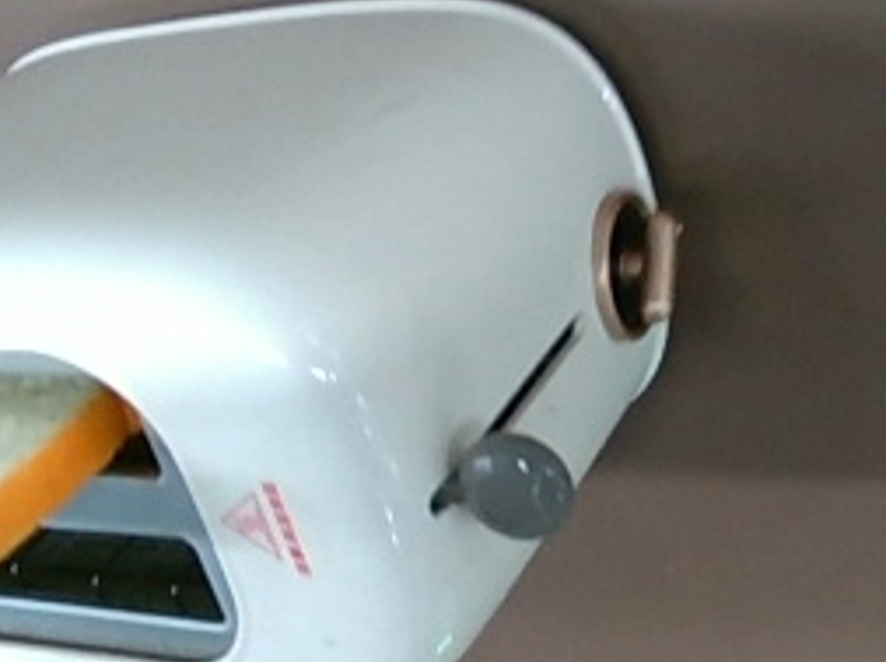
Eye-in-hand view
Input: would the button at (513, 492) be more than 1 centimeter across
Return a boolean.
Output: True
